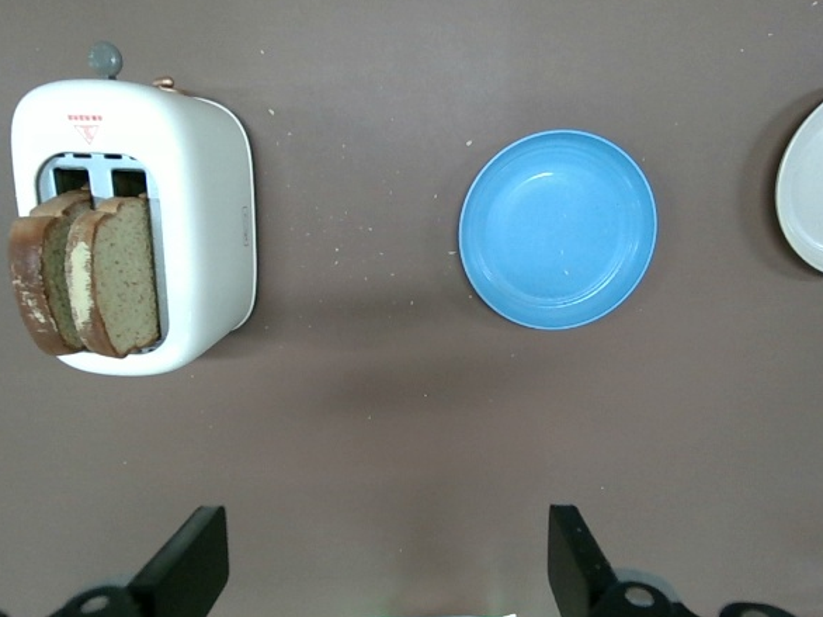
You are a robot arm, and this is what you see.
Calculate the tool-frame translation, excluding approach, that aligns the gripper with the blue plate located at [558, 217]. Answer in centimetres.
14.6 cm right; 12.3 cm up.
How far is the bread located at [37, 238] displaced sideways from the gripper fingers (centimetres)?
23.5 cm left.
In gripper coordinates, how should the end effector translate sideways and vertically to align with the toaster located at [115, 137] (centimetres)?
20.8 cm left; 16.6 cm up.
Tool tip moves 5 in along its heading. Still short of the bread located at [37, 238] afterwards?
Yep.
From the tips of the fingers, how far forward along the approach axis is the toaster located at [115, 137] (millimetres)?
232 mm.
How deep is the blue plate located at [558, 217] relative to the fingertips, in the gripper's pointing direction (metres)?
0.404 m.
